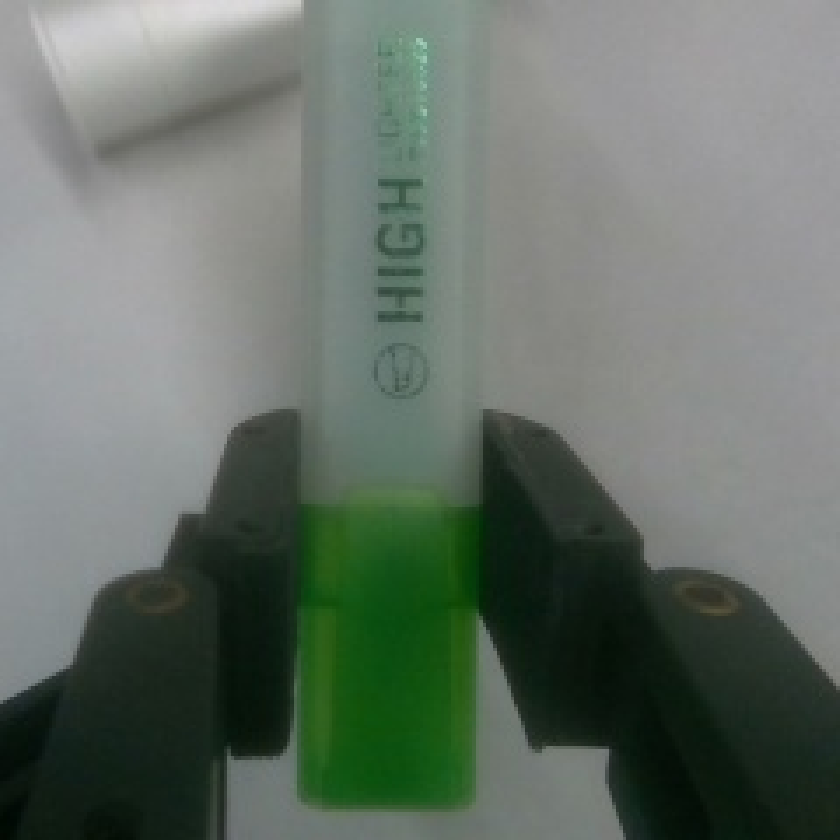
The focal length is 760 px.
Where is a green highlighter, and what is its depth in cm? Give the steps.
Pixel: (397, 50)
Endpoints: (305, 403), (477, 404)
Span in pixels = sqrt((477 - 305)^2 + (404 - 403)^2) = 172 px
Real span ≈ 1.9 cm
Distance from the camera = focal length * real span / span in pixels = 760 * 1.9 / 172 = 8.4 cm
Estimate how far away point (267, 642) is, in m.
0.071
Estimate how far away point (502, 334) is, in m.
0.149
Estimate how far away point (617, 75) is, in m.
0.161
